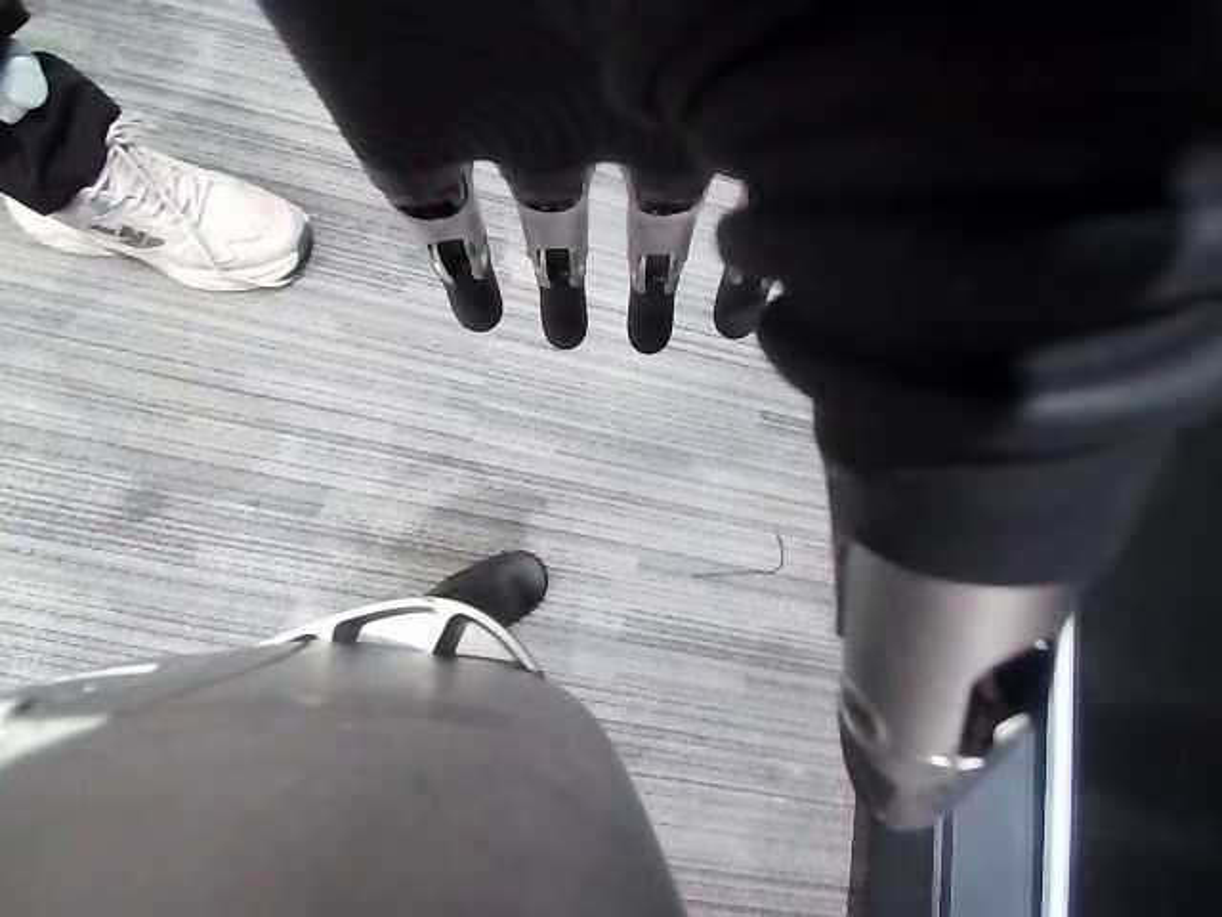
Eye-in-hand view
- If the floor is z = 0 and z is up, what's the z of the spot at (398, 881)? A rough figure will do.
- 0.48 m
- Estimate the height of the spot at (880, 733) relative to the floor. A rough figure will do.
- 0.52 m
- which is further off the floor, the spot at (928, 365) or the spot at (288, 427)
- The spot at (928, 365)
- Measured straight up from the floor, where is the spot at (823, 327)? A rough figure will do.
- 0.55 m
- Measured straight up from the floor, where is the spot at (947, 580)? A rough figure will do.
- 0.55 m
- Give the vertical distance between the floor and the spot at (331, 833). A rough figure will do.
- 0.47 m
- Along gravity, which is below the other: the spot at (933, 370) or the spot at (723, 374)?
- The spot at (723, 374)
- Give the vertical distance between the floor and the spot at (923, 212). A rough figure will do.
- 0.57 m
